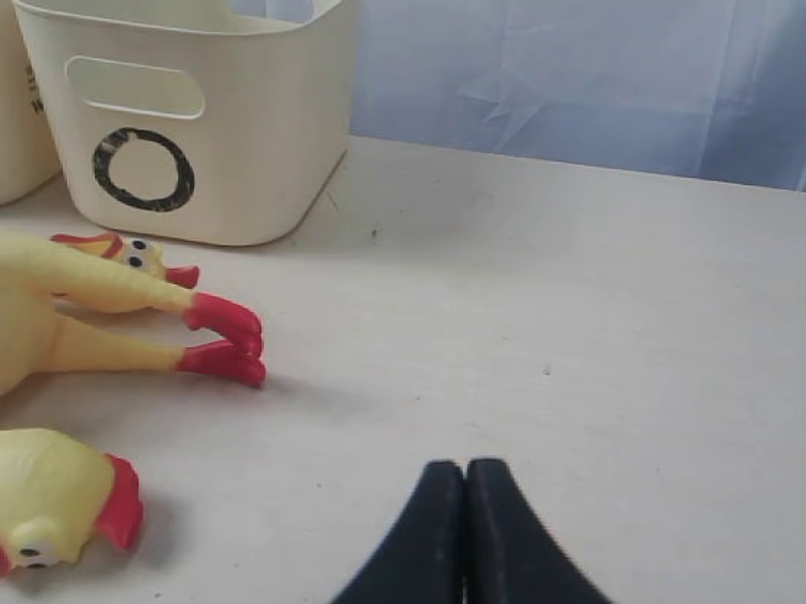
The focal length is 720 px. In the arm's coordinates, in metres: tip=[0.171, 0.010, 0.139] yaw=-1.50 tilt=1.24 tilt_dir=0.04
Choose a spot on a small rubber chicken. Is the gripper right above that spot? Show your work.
Small rubber chicken: pixel (66, 492)
Going straight down, the gripper lands: below the picture
Offset right in the picture ≈ -0.134 m
Offset up in the picture ≈ 0.099 m
Picture right, in the arm's axes = (cos(yaw), sin(yaw)) = (cos(-1.50), sin(-1.50)) = (0.071, -0.997)
Picture up, in the arm's axes = (-sin(yaw), cos(yaw)) = (0.997, 0.071)
Move = offset right × picture right + offset up × picture up = -0.134 × (0.071, -0.997) + 0.099 × (0.997, 0.071) = (0.089, 0.141) m
Target = tip + move = (0.171, 0.010) + (0.089, 0.141) = (0.260, 0.151) m
Distance to move = √(0.089² + 0.141²) = 0.167 m
Lined up (within 0.02 m)? 0.167 ≥ 0.02, so no
